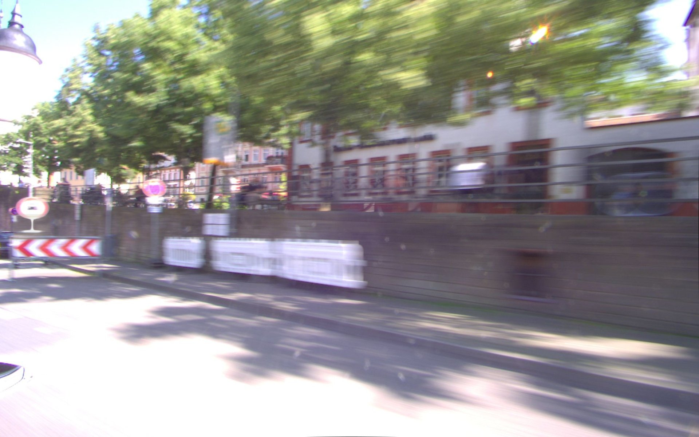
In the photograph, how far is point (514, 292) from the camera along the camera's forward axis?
5.72 metres

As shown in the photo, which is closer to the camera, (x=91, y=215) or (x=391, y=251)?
(x=391, y=251)

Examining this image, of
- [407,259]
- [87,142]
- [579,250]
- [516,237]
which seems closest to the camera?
[579,250]

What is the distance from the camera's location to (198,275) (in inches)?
413

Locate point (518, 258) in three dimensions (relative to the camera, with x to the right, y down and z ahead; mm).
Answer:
(2779, 522, 5874)

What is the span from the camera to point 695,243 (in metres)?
4.42

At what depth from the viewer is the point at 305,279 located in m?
7.91

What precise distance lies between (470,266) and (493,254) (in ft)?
1.39

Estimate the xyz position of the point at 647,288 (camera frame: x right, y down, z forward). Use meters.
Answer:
(3.90, 0.80, 4.69)

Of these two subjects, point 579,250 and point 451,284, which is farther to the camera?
point 451,284

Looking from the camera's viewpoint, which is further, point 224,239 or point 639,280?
point 224,239

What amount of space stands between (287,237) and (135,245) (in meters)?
9.15

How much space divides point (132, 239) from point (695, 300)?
16.9 metres

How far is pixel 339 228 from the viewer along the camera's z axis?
26.2ft

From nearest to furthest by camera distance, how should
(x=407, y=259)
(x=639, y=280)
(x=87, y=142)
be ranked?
(x=639, y=280) < (x=407, y=259) < (x=87, y=142)

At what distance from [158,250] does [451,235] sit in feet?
37.2

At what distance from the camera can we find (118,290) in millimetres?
8725

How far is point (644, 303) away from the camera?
4711 mm

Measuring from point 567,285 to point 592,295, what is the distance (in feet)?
1.04

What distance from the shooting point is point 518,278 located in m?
5.86

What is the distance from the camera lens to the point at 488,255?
19.6 feet

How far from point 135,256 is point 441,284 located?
1320 cm

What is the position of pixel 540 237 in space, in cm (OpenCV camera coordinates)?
(294, 18, 550)
